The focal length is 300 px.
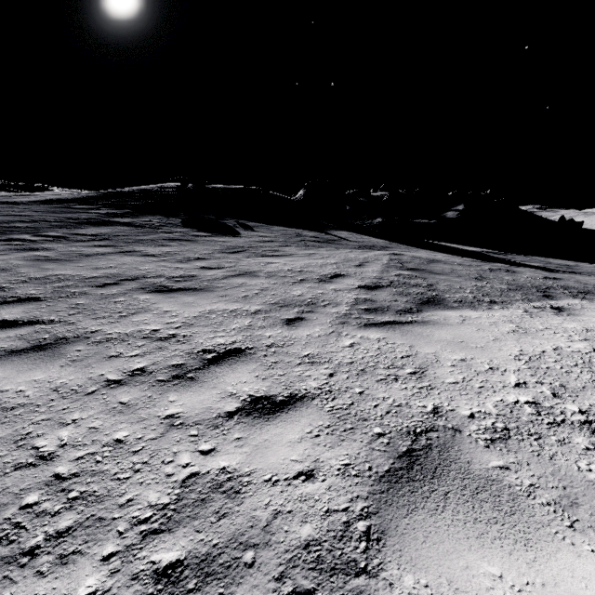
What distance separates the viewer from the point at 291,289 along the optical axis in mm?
5883

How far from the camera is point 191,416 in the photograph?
235 centimetres

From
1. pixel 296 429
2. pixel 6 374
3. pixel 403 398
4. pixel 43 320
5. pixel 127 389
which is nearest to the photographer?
pixel 296 429

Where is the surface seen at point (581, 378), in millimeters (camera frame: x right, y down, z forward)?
(2514, 720, 2633)

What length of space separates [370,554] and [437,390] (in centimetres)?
153

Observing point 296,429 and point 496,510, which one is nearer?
point 496,510

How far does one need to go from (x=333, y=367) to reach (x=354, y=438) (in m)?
1.01

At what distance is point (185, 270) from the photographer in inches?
289

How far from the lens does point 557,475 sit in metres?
1.70

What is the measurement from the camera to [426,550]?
4.46 ft

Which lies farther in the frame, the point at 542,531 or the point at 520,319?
the point at 520,319

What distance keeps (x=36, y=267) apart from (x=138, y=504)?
24.2 ft

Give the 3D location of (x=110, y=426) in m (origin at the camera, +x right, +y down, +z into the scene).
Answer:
(-1.41, 0.97, 2.24)

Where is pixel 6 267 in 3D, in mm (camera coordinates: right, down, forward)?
(-6413, -667, 6566)

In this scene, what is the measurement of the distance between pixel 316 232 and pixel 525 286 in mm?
10144

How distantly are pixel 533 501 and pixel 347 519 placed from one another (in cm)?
99

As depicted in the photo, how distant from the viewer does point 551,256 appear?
51844mm

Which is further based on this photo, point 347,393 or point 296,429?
point 347,393

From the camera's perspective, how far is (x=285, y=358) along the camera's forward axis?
10.7ft

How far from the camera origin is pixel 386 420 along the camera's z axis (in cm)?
222

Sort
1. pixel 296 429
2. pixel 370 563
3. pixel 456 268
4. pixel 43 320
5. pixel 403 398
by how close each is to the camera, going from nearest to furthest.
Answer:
pixel 370 563 → pixel 296 429 → pixel 403 398 → pixel 43 320 → pixel 456 268

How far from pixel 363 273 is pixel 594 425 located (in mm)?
5242

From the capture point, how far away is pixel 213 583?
127cm
